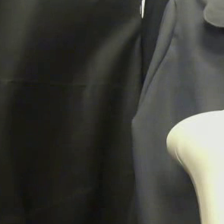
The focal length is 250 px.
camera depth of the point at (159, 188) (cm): 21.9
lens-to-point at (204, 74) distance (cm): 23.5
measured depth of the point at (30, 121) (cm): 69.5
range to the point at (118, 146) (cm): 97.8
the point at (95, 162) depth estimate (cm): 86.7
